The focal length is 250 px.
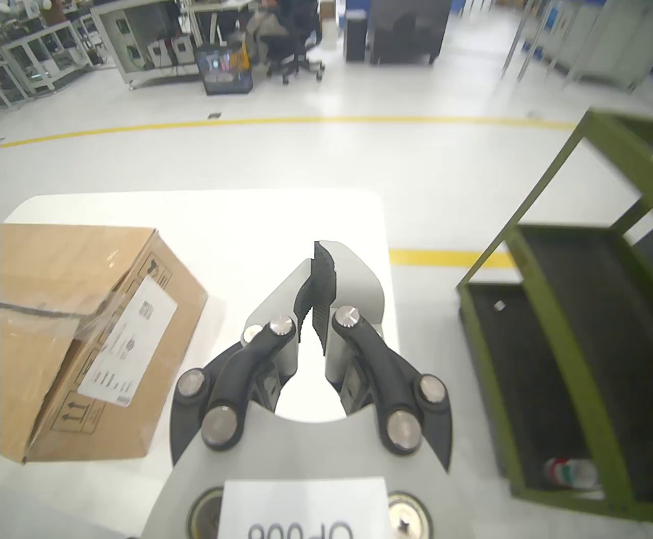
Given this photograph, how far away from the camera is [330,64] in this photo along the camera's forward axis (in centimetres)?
293.3

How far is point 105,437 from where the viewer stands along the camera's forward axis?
0.749 feet

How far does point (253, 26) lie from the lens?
2.351 m

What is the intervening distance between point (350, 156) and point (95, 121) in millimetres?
2570

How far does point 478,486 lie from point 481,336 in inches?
17.78

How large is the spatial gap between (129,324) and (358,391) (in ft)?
0.908

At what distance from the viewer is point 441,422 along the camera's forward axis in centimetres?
6.2

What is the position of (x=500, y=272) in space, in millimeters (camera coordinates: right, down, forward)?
(871, 49, 1113)

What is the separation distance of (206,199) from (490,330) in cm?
97.7

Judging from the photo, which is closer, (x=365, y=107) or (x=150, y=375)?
(x=150, y=375)

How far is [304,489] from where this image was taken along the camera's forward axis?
47 millimetres

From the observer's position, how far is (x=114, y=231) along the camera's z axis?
0.953 feet

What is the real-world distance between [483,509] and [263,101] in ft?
9.953

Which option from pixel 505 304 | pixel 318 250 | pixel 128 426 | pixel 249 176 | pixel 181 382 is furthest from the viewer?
pixel 249 176

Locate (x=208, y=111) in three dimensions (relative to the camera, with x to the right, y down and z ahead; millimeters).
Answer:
(-1028, -1430, 2260)

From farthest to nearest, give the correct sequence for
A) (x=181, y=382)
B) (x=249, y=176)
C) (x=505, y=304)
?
(x=249, y=176)
(x=505, y=304)
(x=181, y=382)

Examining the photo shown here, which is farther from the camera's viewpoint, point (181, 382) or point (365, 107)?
point (365, 107)

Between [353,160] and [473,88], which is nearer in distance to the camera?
[353,160]

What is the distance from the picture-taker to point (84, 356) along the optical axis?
8.06 inches

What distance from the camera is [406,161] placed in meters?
1.707

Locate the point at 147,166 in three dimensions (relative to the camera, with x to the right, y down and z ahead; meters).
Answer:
(-1.265, -0.711, 1.772)

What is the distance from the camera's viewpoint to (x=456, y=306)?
1039 mm

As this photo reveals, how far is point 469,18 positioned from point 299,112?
5035mm
